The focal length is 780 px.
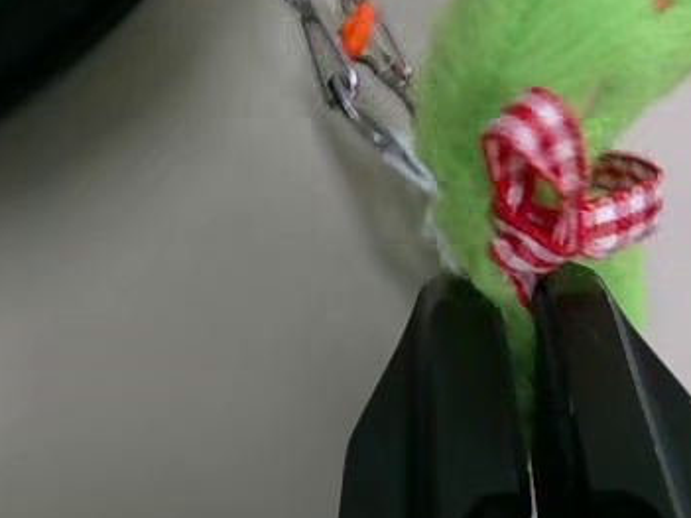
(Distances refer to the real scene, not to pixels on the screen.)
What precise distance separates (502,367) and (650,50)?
4.1cm

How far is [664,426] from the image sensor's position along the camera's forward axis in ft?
0.218

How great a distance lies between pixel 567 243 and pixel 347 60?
0.058 meters

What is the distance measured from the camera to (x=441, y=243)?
8.5 cm

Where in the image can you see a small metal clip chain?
[323, 36]

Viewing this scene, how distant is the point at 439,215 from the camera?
8.5 cm

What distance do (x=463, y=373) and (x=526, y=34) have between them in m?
0.040

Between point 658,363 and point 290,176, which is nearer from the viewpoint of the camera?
point 658,363

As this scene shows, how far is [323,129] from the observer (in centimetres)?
12.1

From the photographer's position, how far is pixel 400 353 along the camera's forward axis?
76 mm

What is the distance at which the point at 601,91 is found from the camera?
0.272ft

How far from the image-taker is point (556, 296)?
74 millimetres

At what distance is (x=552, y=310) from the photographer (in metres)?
0.073

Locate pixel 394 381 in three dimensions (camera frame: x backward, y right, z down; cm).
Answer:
(-7.4, 0.5, 1.1)

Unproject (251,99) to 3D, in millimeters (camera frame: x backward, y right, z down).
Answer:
(-116, -14, -24)
